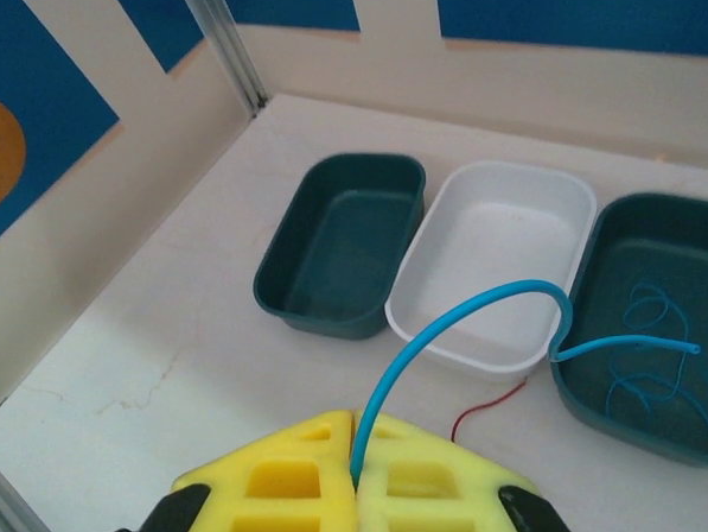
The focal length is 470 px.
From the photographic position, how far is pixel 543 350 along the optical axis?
0.41 metres

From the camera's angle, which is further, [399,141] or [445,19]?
[399,141]

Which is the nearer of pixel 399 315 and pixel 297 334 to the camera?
pixel 399 315

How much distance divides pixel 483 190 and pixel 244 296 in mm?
329

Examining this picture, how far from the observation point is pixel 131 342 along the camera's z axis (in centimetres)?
61.4

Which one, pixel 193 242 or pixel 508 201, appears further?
pixel 193 242

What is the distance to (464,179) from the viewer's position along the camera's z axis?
552 mm

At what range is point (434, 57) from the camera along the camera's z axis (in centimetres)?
62.7

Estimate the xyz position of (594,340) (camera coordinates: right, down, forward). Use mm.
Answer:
(227, 70, 441)

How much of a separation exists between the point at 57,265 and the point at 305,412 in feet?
1.49

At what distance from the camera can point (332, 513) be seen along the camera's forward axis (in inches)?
2.27

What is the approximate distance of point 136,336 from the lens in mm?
616

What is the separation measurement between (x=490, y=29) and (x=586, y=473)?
48.7 centimetres

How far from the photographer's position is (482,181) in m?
0.56

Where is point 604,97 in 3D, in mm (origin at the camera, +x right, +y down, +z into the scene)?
(294, -197, 548)

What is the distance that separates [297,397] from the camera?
1.673 feet

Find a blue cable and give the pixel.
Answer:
(467, 310)

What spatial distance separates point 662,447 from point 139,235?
75.8 cm
